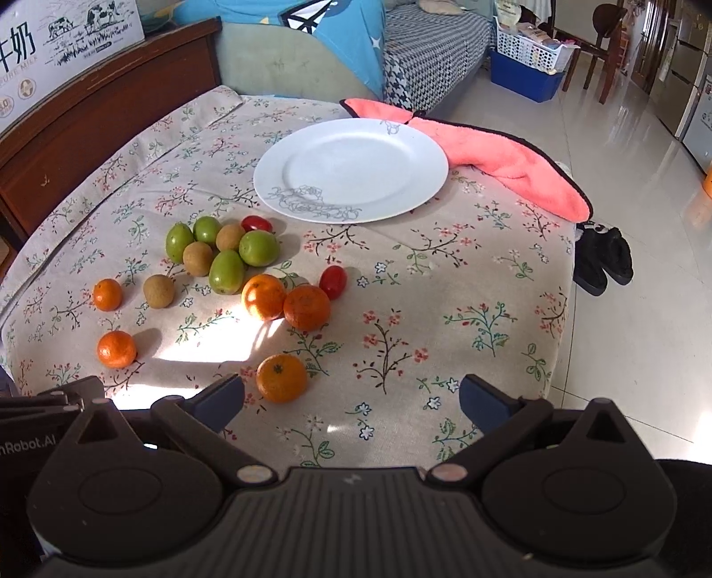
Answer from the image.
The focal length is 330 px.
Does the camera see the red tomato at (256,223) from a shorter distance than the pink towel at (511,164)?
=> Yes
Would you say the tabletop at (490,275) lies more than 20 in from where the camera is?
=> No
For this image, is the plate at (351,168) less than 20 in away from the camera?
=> Yes
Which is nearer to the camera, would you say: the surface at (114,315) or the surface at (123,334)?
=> The surface at (123,334)
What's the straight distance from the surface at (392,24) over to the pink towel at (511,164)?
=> Approximately 35.1 in
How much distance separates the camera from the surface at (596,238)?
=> Approximately 24.7 in
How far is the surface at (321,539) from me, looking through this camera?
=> Approximately 1.6 in
